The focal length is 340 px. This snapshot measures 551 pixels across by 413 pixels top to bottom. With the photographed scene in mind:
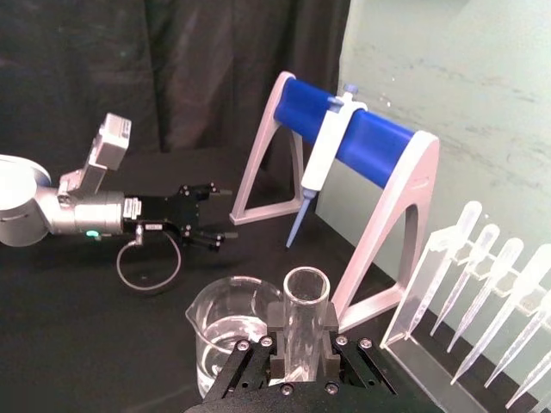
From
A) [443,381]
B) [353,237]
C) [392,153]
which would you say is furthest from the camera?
[353,237]

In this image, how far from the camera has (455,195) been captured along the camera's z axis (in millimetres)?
729

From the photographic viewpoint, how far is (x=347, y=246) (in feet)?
2.033

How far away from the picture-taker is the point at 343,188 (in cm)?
103.7

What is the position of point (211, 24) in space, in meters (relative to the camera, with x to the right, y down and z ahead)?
(-0.141, -0.408, 0.750)

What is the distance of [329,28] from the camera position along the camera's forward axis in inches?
33.28

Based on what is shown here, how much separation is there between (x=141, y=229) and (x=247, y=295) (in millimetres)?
170

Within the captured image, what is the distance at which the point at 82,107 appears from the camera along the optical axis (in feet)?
2.364

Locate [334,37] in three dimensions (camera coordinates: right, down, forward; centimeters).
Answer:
(15.2, -43.3, 85.8)

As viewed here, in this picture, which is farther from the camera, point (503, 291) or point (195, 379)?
point (195, 379)

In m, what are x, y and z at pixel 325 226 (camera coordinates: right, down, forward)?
(0.099, 0.038, 0.665)

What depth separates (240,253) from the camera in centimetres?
57.3

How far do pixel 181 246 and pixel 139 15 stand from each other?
484 millimetres

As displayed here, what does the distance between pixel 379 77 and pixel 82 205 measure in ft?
2.365

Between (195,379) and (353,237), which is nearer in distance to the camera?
(195,379)

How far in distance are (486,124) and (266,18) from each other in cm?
53.4

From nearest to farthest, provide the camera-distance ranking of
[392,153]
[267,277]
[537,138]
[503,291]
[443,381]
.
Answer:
[503,291]
[392,153]
[443,381]
[267,277]
[537,138]

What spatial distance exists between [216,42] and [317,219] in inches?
18.47

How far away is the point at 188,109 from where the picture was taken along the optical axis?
2.734ft

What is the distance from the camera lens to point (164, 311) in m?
0.452

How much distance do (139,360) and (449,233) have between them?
375mm

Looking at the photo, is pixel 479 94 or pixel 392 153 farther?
pixel 479 94

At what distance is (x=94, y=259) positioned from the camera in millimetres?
519
